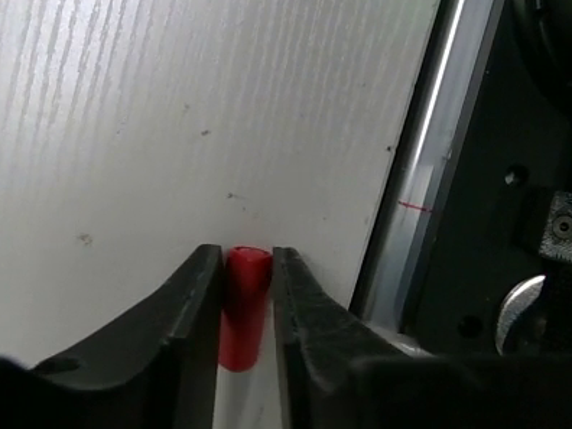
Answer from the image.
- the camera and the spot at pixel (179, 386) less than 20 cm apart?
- Yes
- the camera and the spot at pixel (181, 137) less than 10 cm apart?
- No
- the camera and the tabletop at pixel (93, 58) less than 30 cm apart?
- Yes
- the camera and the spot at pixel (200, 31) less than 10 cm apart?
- No
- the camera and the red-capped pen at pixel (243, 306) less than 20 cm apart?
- Yes
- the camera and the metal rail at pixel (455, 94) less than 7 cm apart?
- No
